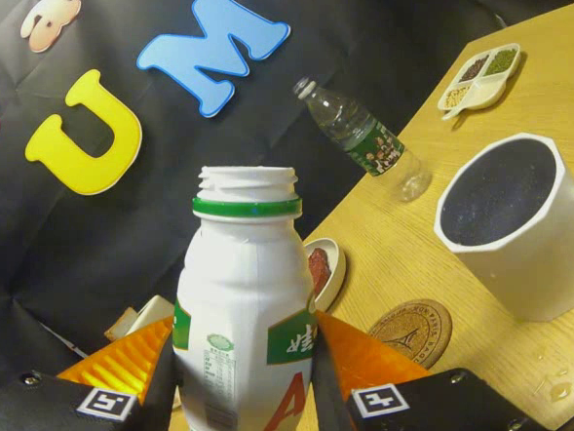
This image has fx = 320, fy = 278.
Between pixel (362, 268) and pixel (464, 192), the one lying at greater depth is pixel (362, 268).
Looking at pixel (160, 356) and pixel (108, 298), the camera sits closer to pixel (160, 356).
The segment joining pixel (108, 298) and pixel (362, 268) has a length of 64.1cm.
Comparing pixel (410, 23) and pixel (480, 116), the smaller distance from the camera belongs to pixel (480, 116).
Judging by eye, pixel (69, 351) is 67.0cm from the camera.
